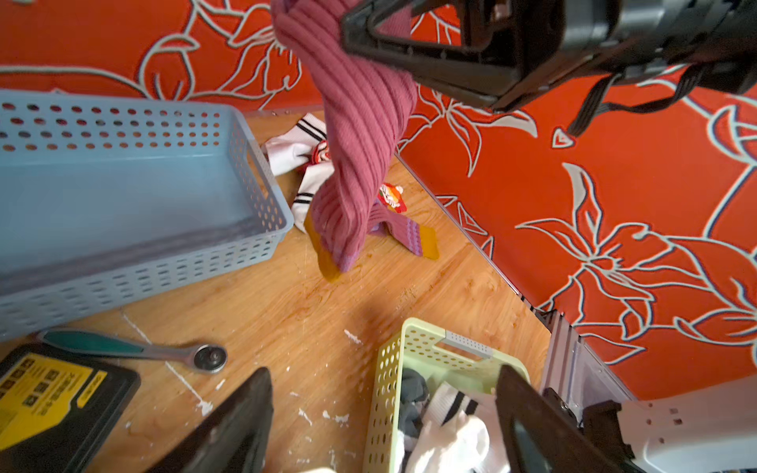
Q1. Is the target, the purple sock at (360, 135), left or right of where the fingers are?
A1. left

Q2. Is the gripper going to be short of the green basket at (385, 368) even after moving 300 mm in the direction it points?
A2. no

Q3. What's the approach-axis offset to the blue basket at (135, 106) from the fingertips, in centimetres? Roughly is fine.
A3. 28

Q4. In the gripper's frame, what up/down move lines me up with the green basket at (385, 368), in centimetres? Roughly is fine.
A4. 21 down

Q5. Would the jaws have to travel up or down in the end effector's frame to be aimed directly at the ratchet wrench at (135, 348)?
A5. down

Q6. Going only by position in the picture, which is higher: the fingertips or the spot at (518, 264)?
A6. the spot at (518, 264)

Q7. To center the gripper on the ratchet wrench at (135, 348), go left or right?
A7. left

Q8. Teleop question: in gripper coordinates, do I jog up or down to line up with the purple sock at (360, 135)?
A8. up

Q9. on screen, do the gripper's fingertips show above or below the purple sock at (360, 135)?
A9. below

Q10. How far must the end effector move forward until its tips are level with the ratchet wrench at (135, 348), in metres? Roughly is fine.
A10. 0.12

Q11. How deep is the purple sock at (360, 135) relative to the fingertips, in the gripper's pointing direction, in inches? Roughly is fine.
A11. 3

